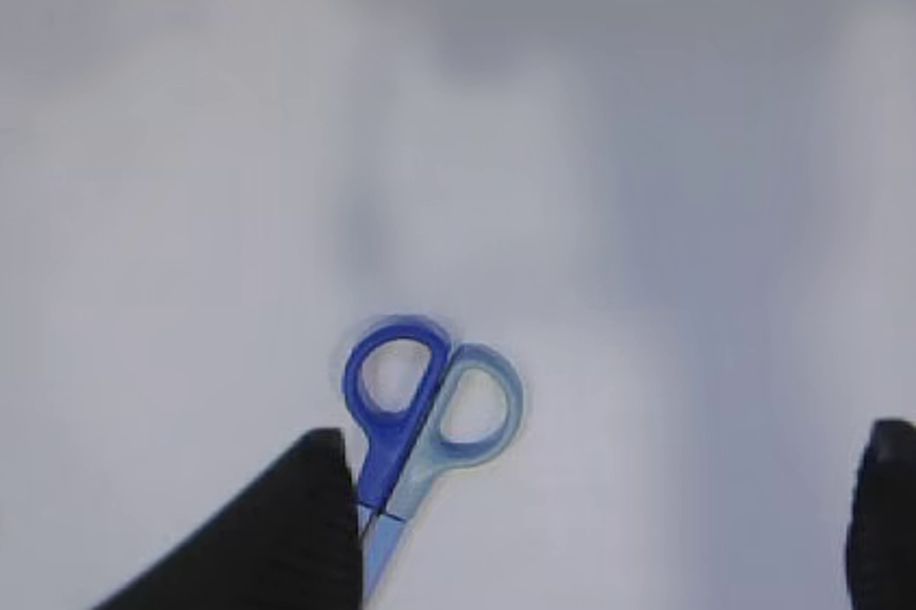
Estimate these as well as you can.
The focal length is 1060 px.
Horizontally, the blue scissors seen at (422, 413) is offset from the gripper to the left.
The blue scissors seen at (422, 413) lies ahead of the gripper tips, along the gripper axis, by 17 centimetres.
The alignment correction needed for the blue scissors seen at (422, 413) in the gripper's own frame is 5 centimetres to the left and 11 centimetres down.
